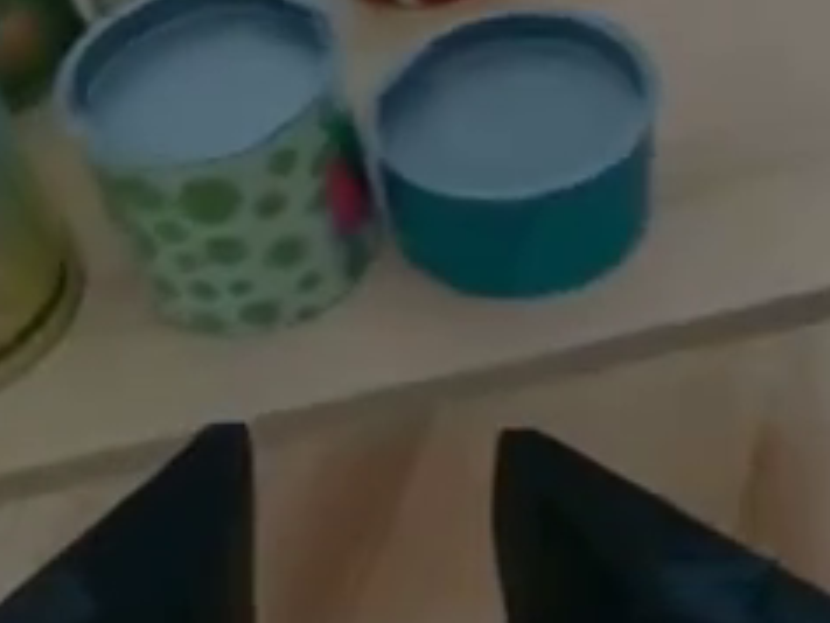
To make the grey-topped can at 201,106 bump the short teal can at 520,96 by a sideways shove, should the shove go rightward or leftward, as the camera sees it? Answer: Rightward
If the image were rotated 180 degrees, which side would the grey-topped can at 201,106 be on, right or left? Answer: Right
